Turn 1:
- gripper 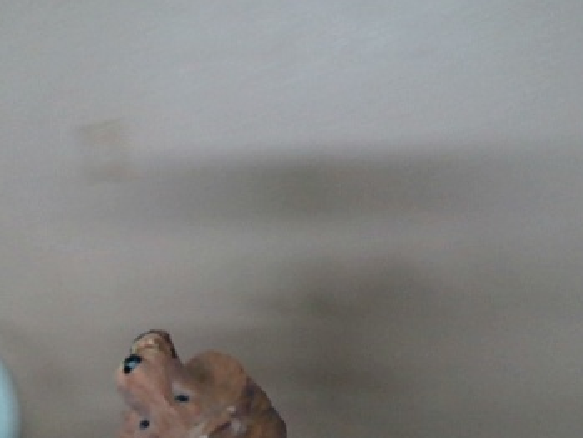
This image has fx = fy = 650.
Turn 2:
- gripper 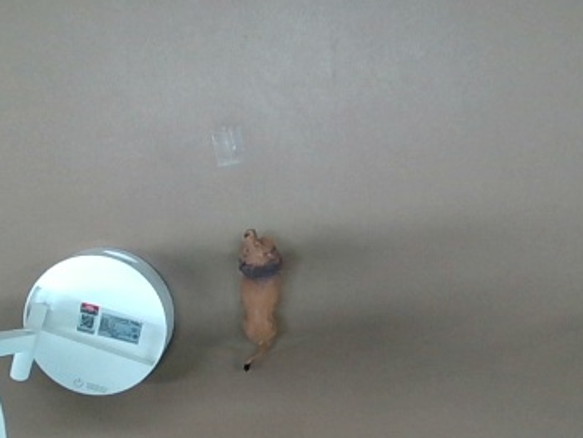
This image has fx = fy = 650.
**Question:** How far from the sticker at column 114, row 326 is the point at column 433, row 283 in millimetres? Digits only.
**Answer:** 266

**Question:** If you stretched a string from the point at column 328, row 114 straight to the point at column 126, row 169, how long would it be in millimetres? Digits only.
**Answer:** 172

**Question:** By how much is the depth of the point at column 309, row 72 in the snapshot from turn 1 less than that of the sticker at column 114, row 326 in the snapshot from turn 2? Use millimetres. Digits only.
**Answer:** 223

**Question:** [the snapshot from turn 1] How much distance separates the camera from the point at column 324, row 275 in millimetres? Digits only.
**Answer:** 311

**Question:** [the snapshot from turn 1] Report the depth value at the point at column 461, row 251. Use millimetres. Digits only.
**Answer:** 306

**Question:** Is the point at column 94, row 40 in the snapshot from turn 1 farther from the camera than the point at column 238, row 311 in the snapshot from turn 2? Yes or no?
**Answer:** no

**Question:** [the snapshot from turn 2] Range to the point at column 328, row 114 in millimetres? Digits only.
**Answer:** 529

